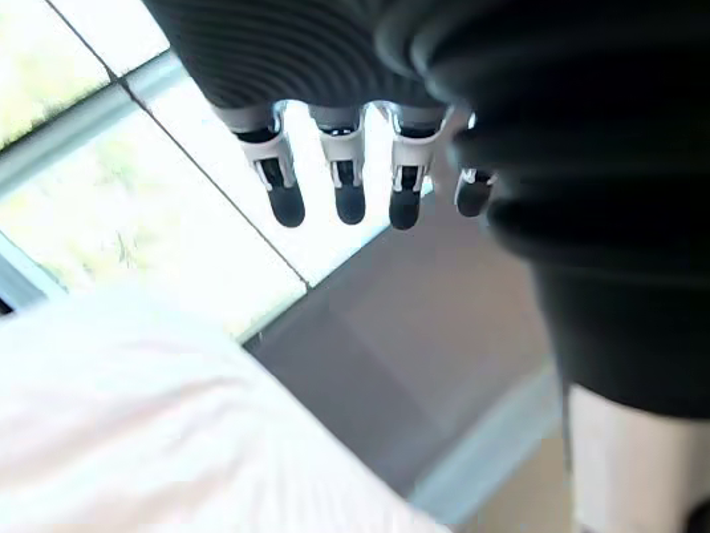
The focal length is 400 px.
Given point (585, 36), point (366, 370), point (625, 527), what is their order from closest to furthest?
1. point (585, 36)
2. point (625, 527)
3. point (366, 370)

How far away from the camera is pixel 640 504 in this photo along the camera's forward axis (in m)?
0.066

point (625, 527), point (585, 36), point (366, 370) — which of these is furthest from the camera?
point (366, 370)

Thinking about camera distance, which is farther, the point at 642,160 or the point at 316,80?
the point at 316,80

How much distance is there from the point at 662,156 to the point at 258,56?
0.068 m

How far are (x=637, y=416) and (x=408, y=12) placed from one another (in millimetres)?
68

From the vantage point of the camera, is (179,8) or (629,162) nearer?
(629,162)

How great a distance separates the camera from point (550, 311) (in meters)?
0.066

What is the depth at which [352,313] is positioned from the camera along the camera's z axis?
1.686 m

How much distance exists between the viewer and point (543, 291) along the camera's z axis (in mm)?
65

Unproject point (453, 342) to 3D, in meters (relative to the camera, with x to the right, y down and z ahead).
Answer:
(0.411, 0.316, 1.675)

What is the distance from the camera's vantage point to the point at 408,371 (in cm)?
166.3

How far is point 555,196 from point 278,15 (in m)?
0.054

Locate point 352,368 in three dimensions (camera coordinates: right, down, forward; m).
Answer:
(-0.010, 0.422, 1.662)

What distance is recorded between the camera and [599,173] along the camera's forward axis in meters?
0.051

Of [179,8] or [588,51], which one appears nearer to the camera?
[588,51]

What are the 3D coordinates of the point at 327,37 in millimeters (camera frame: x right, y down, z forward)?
(-5, -41, 72)

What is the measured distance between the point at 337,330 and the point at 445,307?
1.518 feet

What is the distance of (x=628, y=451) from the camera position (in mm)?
64

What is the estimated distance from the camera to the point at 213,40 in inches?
2.90

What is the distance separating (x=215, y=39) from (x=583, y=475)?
0.340ft

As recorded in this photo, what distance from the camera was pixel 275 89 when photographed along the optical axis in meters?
0.085

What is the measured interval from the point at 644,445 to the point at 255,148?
0.408 ft
